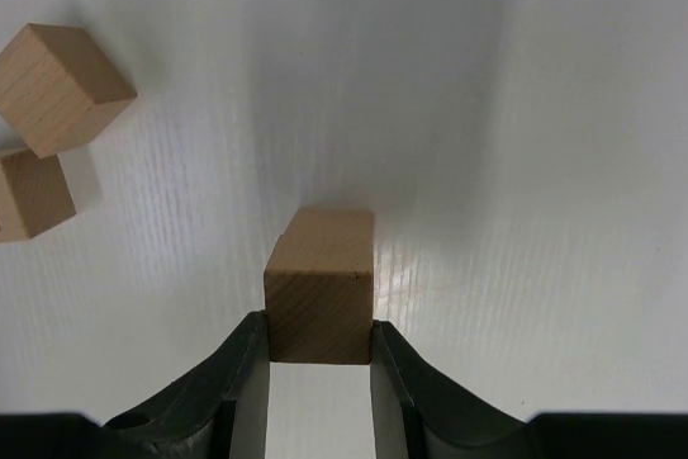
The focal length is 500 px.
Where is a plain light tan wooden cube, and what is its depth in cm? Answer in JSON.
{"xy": [52, 84], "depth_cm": 15.4}
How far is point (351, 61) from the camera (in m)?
0.167
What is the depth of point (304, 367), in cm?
21.7
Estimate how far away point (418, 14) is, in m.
0.159
